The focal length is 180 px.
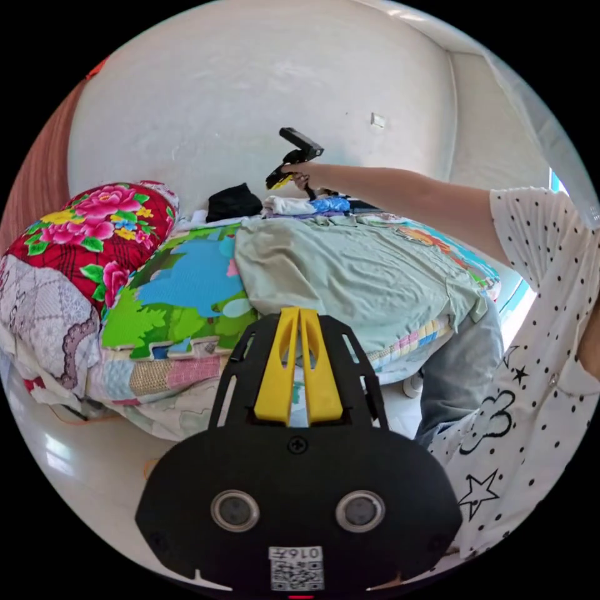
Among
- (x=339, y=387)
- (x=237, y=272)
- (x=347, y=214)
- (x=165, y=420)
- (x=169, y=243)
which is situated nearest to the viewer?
(x=339, y=387)

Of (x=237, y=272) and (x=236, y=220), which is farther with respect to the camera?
(x=236, y=220)

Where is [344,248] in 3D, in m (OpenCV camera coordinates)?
(0.155, -0.221, 0.643)

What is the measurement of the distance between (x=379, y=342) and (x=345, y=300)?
12.5cm

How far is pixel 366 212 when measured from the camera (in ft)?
3.438

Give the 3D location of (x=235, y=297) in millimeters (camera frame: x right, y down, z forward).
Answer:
(-159, -22, 400)

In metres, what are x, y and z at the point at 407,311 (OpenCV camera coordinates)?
(0.263, 0.013, 0.403)

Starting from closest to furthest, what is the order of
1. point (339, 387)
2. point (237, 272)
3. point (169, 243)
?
point (339, 387), point (237, 272), point (169, 243)

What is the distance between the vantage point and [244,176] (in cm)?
101.8

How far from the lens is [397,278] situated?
0.487 metres

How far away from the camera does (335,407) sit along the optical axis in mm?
62

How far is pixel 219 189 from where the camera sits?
1013 mm

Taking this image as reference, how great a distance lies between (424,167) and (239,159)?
1839mm

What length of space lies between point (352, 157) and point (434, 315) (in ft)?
4.656

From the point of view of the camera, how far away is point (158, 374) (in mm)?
247

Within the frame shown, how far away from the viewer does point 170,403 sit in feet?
0.727

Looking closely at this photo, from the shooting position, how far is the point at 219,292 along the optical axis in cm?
40.8

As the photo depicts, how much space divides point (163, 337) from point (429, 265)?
0.863 m

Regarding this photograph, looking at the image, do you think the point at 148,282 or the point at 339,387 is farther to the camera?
the point at 148,282

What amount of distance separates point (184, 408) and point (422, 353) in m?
0.630

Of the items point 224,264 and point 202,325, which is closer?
point 202,325

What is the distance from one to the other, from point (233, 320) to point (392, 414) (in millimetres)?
1068

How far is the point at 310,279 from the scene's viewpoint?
465mm
